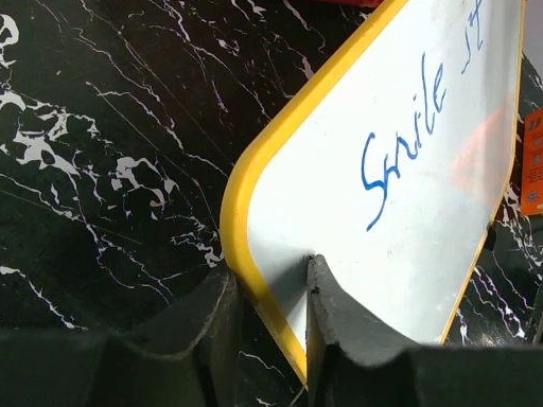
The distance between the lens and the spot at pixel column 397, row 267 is 0.216 metres.
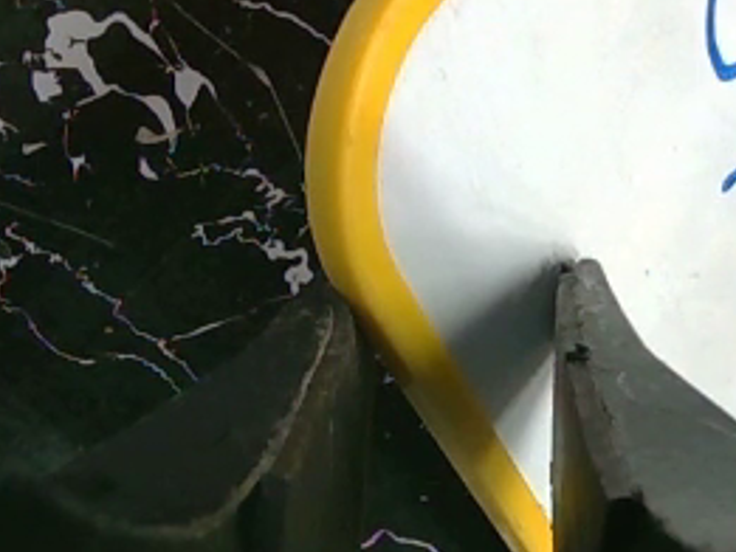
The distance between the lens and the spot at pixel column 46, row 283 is 0.259 metres.
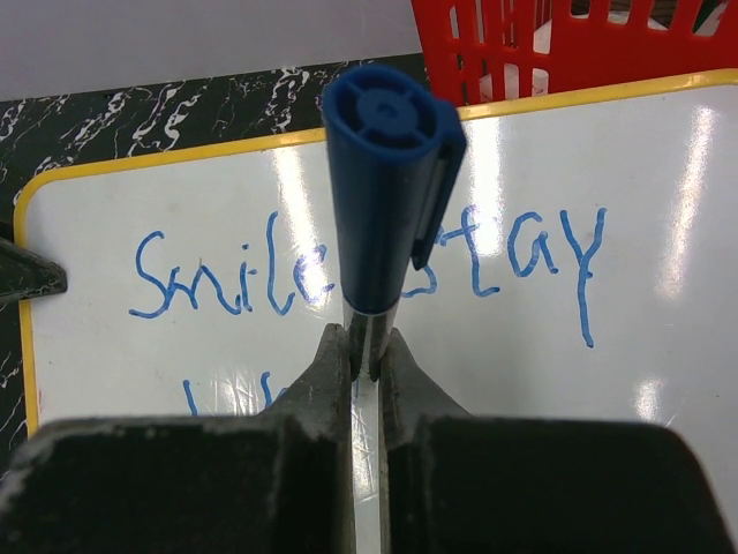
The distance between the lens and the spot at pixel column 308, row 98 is 0.510 metres.
